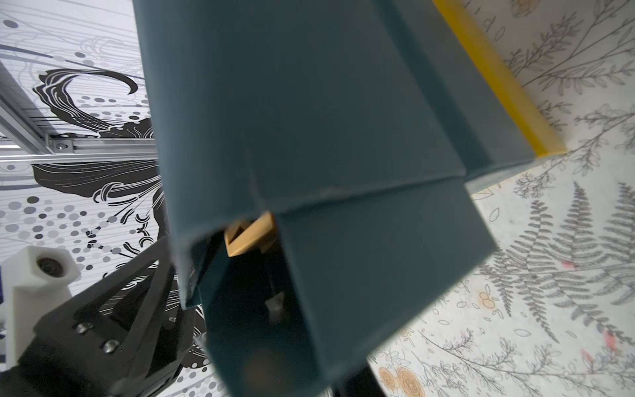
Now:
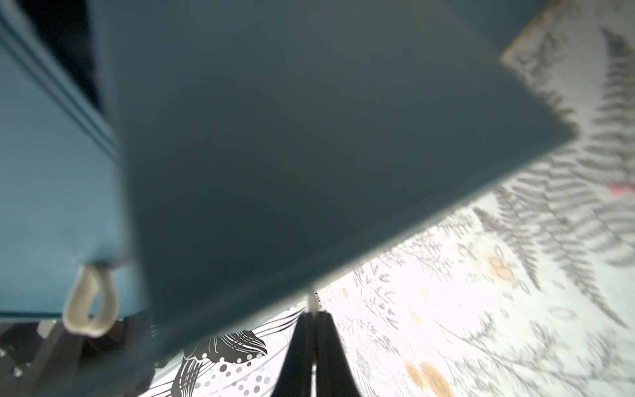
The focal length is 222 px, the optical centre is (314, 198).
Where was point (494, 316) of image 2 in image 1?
[474, 332]
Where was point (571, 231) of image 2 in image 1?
[537, 283]
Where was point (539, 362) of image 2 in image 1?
[500, 364]
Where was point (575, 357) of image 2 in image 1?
[524, 361]
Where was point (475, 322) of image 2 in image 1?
[457, 336]
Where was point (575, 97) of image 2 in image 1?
[554, 210]
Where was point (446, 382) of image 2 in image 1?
[418, 384]
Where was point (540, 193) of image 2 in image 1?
[523, 257]
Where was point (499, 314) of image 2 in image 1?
[478, 331]
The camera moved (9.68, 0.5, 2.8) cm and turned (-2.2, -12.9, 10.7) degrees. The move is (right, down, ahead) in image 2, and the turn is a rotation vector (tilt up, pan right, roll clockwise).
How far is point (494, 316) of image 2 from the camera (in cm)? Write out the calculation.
Match in image 1: (474, 332)
Lens distortion: small, but non-square pixels can throw off triangulation
Depth by eye ≈ 14.7 cm
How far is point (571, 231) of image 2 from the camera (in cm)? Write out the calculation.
Match in image 1: (537, 283)
Lens distortion: small
With the camera's turn undone = (537, 283) rotated by (2.2, 12.9, -10.7) degrees = (683, 238)
Parallax in x = 683 - 571 = 112 px
Pixels from centre = 683 - 314 = 369 px
Depth = (focal length · move right - pixels from centre · move ahead) / parallax = (222 · 9.68 - 369 · 2.8) / 112 = (2148.96 - 1033.2) / 112 = 1115.76 / 112 = 10.0 cm
